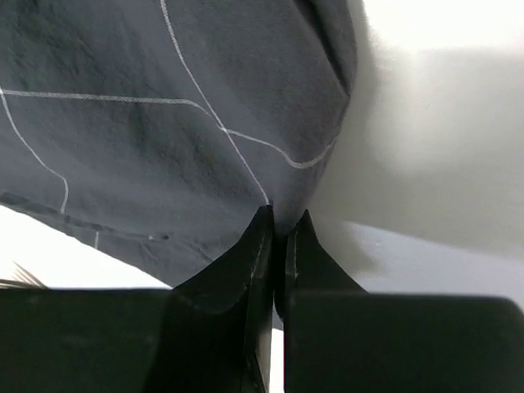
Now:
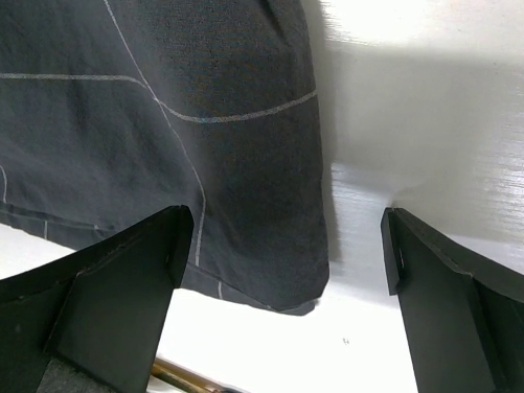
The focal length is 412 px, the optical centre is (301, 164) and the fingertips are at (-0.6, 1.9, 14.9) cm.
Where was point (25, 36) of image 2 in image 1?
[93, 58]
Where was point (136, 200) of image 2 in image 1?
[193, 218]
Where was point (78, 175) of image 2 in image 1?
[136, 192]
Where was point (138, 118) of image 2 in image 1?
[200, 143]
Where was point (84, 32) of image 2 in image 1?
[149, 56]
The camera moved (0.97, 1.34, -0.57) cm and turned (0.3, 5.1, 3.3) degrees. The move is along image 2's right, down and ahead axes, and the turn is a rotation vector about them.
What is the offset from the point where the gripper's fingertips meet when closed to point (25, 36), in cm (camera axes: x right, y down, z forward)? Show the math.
In image 1: (93, 58)
Lens distortion: small
With the camera's turn undone = (93, 58) rotated by (-0.3, -5.1, -3.3) degrees = (39, 69)
Parallax in y = 69 - 36 = 33 px
Pixels from centre = 69 - 164 = -95 px
Depth = (focal length × move down - pixels from centre × move ahead) / parallax = (412 × 1.34 - (-95) × (-0.57)) / 33 = (552.08 - 54.15) / 33 = 497.93 / 33 = 15.1 cm
Right of the camera ≈ -10.3 cm
Down from the camera ≈ -4.8 cm
From the fingertips = (right, down, depth) - fingertips = (-10.3, -4.8, 15.1) - (-0.6, 1.9, 14.9) = (-9.7, -6.7, 0.2) cm
Between the fingers? no
